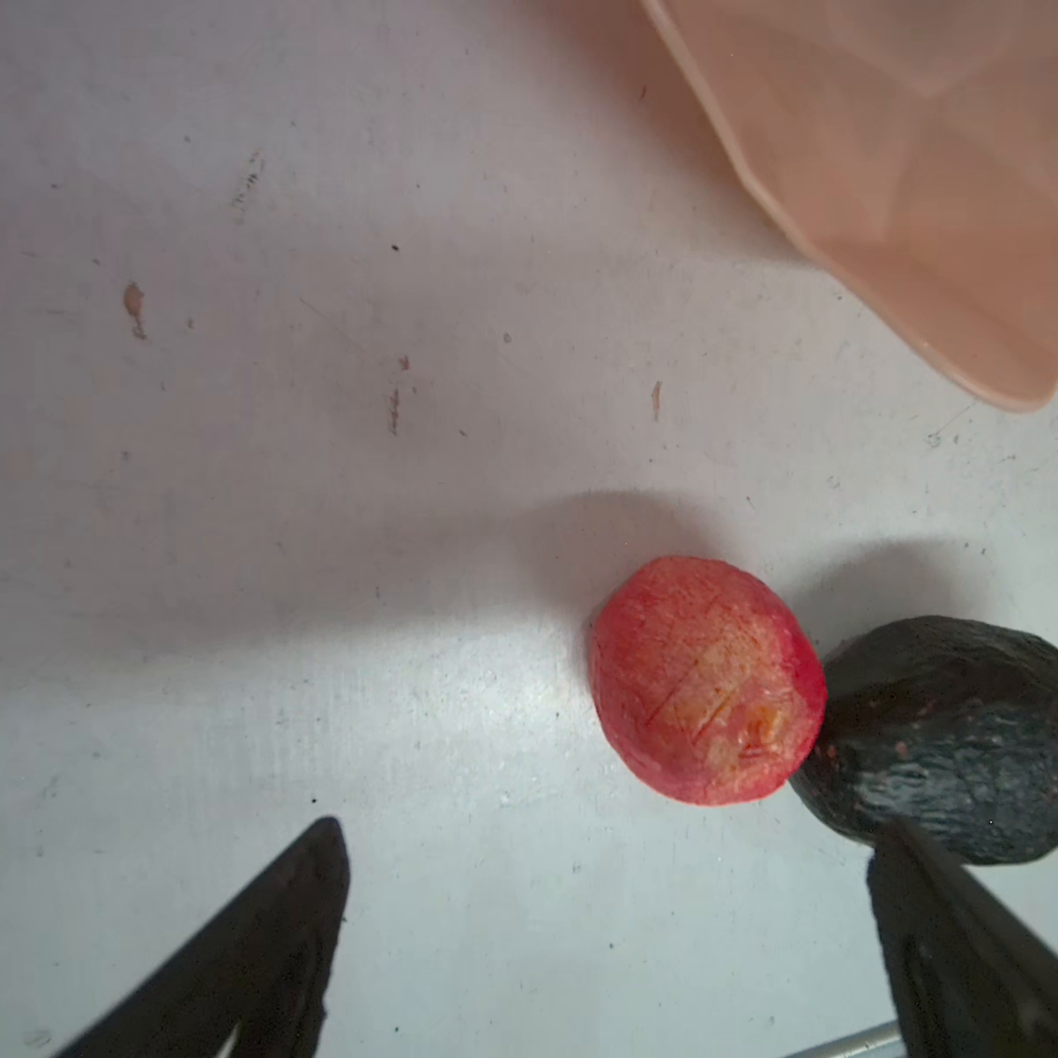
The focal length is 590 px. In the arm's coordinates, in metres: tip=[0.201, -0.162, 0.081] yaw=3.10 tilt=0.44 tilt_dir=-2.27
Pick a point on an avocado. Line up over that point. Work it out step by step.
Avocado: at (962, 741)
Where the gripper would land: (523, 684)
Gap right in the image ≈ 0.102 m
Gap up in the image ≈ -0.008 m
Image right, in the arm's axes = (cos(yaw), sin(yaw)) = (cos(3.10), sin(3.10)) = (-0.999, 0.042)
Image up, in the arm's axes = (-sin(yaw), cos(yaw)) = (-0.042, -0.999)
Move = gap right · image right + gap up · image up = 0.102 · (-0.999, 0.042) + (-0.008) · (-0.042, -0.999) = (-0.102, 0.012) m
New position = tip + move = (0.201, -0.162) + (-0.102, 0.012) = (0.099, -0.150) m
Distance to move = √((-0.102)² + 0.012²) = 0.103 m
Lined up before the move (within 0.02 m)? 0.103 ≥ 0.02, so no
